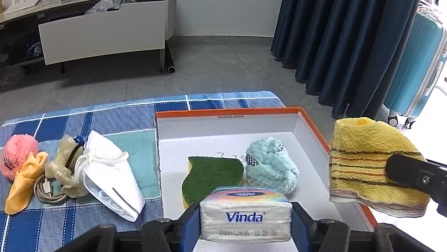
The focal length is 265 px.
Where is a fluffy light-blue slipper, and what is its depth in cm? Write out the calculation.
Location: (273, 163)
Edge pixels: (245, 157), (299, 171)
Size in the image = √((299 - 245)² + (171 - 157)²) = 56 px
Real size ≈ 5.8 cm
Depth = focal length × real size / size in the image = 265 × 5.8 / 56 = 27.4 cm
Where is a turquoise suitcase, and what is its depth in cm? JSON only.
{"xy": [418, 67], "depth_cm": 92.2}
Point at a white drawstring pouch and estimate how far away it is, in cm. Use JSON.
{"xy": [111, 173], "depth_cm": 23.1}
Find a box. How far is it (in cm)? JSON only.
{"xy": [190, 116], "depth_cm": 32.7}
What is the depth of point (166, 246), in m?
0.081
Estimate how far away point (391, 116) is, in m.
1.131
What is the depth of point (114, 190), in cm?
22.6
